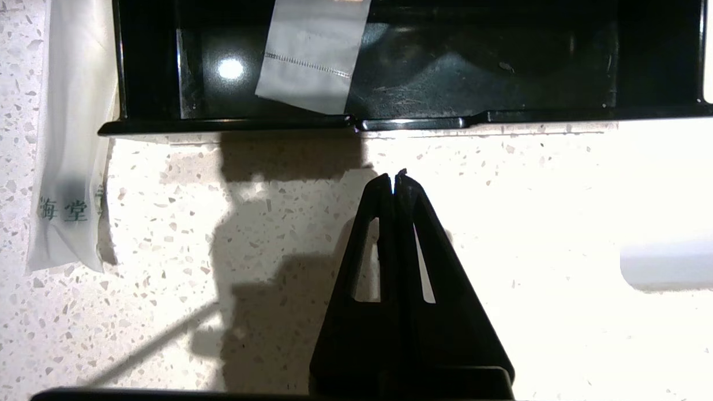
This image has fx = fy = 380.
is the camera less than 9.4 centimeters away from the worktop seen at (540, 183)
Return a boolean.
false
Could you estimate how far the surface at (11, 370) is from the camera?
18.7 centimeters
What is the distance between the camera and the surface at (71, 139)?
16.2 centimeters
